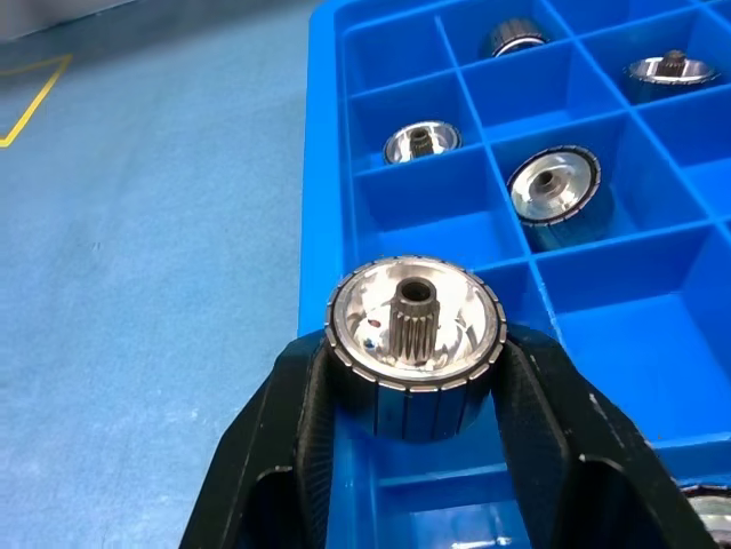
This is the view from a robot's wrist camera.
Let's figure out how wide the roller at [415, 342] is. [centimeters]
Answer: Close to 3.4 cm.
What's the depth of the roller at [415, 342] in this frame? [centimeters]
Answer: 8.9 cm or so.
